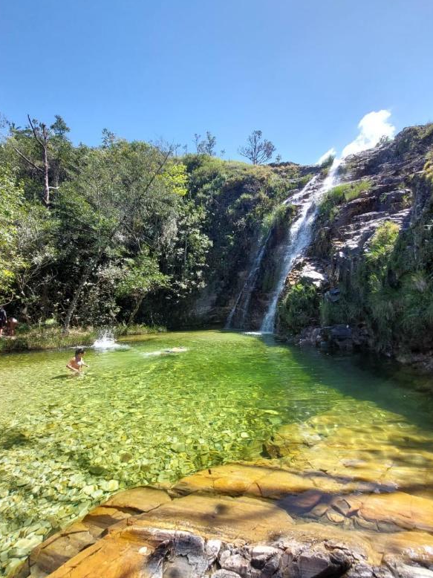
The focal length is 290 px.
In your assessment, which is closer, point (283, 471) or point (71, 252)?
point (283, 471)

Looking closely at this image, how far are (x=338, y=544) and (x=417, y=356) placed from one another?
6924 mm

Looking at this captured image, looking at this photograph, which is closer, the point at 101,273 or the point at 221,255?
the point at 101,273

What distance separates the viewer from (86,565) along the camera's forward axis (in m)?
1.85

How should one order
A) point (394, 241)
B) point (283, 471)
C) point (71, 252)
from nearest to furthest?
point (283, 471)
point (394, 241)
point (71, 252)

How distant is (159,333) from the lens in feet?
56.8

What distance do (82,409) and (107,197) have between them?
14.5 metres

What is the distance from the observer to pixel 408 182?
13924mm

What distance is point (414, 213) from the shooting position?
32.6 feet

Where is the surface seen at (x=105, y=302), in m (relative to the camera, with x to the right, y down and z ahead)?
(-6.48, 0.83, 16.91)

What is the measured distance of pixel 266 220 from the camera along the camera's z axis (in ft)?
70.2

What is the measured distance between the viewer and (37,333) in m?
12.6

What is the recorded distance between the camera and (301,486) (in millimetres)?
2731

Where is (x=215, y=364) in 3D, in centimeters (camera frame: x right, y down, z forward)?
(-5, 223, 852)

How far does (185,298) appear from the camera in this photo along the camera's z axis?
2135 centimetres

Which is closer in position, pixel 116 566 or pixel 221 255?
pixel 116 566

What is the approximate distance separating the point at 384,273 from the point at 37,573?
9.95 meters

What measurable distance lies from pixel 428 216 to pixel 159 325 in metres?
15.2

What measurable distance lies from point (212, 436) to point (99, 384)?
376 cm

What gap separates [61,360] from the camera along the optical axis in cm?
955

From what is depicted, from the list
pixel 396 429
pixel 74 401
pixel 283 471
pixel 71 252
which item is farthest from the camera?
pixel 71 252

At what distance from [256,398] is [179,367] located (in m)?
3.22

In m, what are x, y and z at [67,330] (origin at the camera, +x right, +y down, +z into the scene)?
(-7.10, 1.99, 13.79)
